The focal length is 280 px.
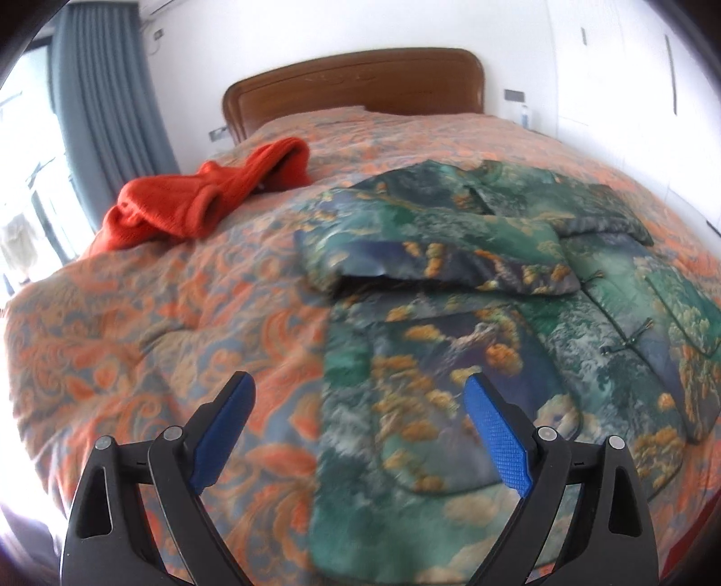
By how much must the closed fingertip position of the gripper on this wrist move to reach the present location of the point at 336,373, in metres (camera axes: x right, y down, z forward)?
(-0.016, 0.020, 0.067)

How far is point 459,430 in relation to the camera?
0.462 ft

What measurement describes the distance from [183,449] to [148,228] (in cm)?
55.4

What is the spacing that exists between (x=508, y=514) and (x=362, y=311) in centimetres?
18.9

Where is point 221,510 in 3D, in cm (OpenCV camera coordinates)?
(-9.4, 14.4, 13.2)

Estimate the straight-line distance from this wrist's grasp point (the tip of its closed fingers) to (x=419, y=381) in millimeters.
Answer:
60

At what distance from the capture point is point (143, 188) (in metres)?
0.414

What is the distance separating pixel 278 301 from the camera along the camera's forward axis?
0.927 feet

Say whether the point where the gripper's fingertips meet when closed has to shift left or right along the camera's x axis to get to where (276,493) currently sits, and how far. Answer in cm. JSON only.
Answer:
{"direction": "left", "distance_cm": 5.6}

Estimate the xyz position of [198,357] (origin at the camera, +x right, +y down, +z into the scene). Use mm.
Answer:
(-157, 57, 236)

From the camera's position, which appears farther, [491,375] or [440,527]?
[491,375]

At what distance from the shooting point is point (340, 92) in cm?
147.6

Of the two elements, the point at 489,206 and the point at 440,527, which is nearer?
the point at 440,527

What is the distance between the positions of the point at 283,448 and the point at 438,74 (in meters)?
2.054

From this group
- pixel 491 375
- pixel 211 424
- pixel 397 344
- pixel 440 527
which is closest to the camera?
pixel 211 424

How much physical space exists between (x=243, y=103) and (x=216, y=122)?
1.209 feet

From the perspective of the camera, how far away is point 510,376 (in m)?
0.157

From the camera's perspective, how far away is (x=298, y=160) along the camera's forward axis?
0.587 meters

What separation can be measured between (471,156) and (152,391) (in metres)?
0.767

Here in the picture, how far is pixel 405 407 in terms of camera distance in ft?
0.527

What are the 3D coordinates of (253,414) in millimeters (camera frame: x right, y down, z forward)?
(-81, 89, 190)

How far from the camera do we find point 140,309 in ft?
0.965

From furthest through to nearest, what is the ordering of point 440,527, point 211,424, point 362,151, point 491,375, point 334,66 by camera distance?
1. point 334,66
2. point 362,151
3. point 491,375
4. point 440,527
5. point 211,424

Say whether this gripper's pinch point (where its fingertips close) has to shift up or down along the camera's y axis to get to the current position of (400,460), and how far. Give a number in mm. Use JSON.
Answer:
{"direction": "down", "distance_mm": 55}

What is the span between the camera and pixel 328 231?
27.8cm

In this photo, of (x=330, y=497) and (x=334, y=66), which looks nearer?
(x=330, y=497)

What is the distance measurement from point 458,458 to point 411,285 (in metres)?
0.156
